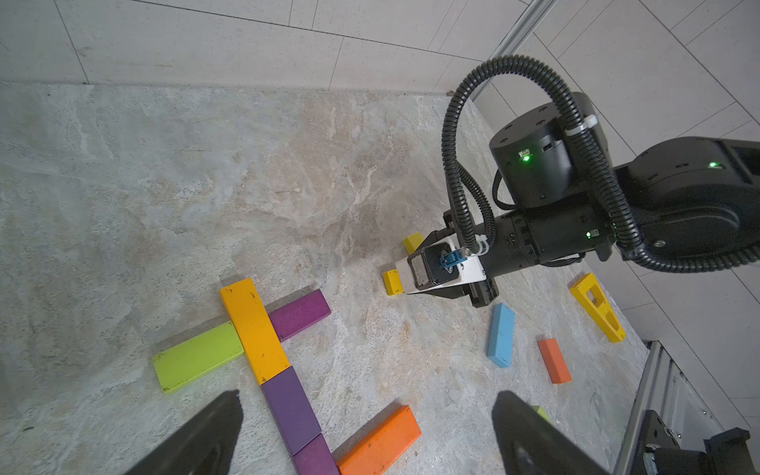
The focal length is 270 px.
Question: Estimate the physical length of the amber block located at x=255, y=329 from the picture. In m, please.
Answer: 0.087

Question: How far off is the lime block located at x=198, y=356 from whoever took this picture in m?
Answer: 0.215

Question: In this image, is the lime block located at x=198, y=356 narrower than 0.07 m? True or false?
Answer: True

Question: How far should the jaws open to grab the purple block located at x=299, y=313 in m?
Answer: 0.028

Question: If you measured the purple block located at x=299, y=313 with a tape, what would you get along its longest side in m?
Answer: 0.056

